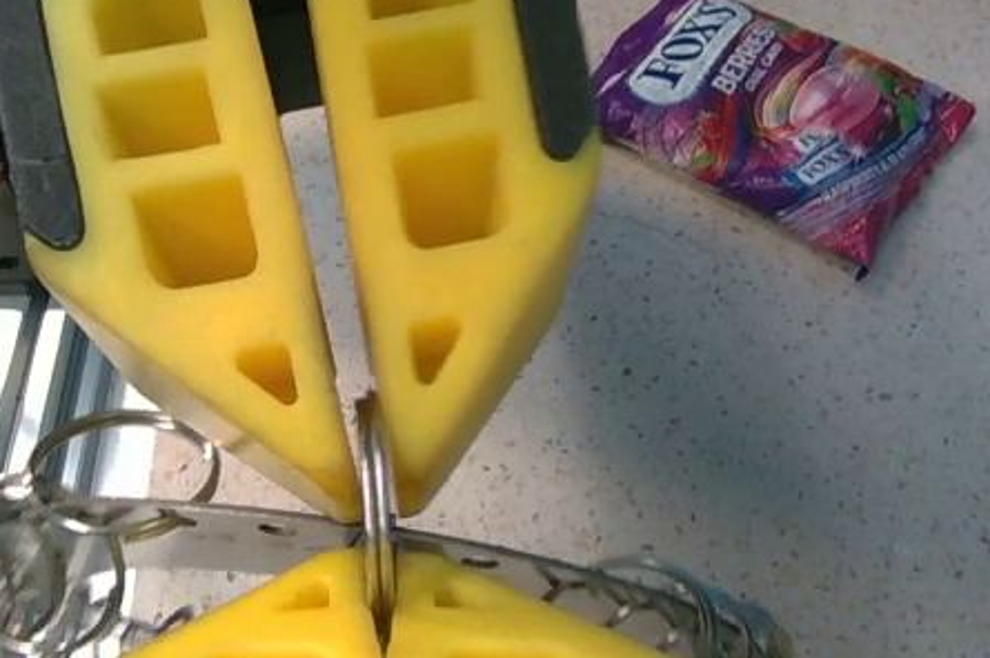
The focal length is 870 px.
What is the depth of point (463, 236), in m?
0.094
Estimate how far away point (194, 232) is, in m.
0.088
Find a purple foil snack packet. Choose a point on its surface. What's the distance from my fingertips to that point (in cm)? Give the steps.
Where the fingertips would meet: at (387, 601), depth ≈ 9.3 cm
Purple foil snack packet: at (804, 125), depth ≈ 39.4 cm
Forward = object depth - fingertip depth = 39.4 - 9.3 = 30.1 cm
Right of the fingertips ≈ 19.4 cm
Down from the fingertips ≈ -10.4 cm
Distance = sqrt(forward^2 + right^2 + down^2) = sqrt(30.1^2 + 19.4^2 + (-10.4)^2) = 37.3 cm
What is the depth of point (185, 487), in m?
0.329
